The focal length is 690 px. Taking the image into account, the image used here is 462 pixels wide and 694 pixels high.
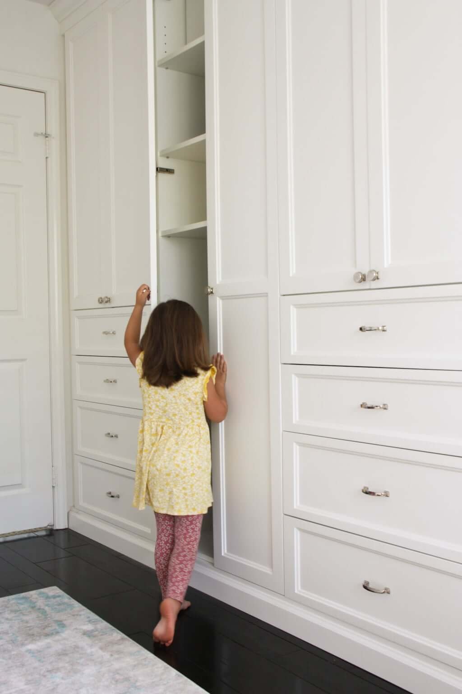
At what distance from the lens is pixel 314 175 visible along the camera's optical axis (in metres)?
2.09

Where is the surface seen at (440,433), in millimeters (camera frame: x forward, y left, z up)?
(1736, -526, -216)

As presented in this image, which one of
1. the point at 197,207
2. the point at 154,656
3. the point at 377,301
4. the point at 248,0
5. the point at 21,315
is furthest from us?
the point at 21,315

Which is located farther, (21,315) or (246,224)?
(21,315)

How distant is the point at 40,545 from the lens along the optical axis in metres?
3.22

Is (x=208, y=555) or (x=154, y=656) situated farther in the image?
(x=208, y=555)

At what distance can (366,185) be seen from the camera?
1910 mm

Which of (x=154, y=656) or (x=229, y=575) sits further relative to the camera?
(x=229, y=575)

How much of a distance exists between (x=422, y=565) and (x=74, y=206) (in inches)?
94.4

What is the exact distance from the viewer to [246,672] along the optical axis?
195 centimetres

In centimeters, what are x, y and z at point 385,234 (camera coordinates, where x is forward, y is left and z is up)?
(186, -41, 30)

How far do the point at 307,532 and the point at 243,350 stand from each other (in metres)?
0.64

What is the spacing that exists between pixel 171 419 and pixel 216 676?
790mm

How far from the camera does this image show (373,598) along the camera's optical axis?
1922mm

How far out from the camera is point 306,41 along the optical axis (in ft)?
6.89

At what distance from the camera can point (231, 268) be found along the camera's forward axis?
2.42m

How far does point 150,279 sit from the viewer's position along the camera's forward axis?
2738mm

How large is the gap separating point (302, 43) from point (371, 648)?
1777 millimetres

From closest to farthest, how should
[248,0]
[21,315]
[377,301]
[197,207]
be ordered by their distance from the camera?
[377,301] < [248,0] < [197,207] < [21,315]

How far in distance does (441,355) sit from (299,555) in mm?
837

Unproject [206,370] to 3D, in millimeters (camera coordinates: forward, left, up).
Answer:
(2283, 81, -78)

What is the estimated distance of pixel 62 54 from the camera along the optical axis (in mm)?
3467

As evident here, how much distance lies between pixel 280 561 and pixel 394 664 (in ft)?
1.63
